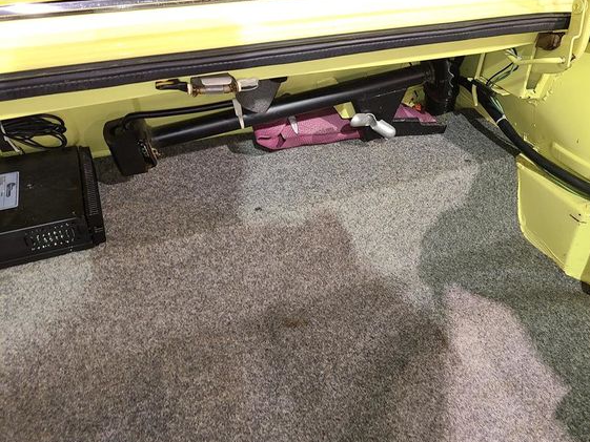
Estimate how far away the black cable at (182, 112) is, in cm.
86.0
